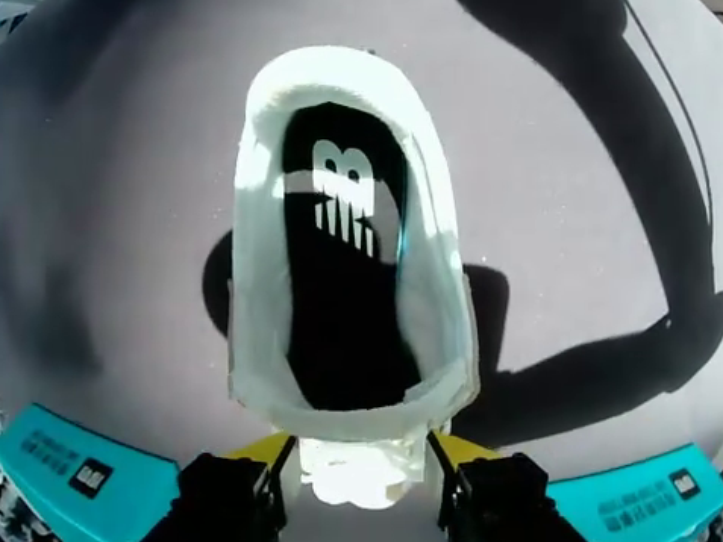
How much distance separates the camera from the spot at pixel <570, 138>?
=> ~17.4 centimetres
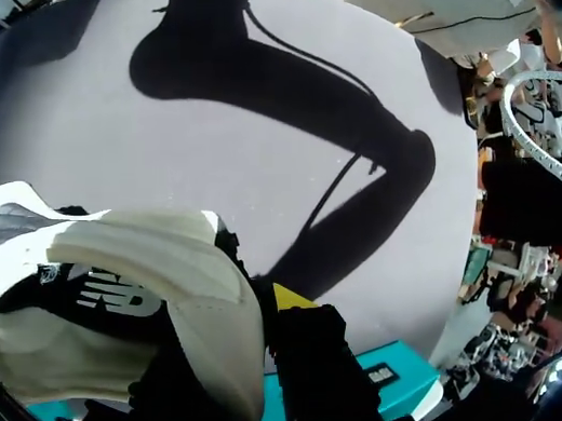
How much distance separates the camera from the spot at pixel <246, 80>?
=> ~24.3 centimetres
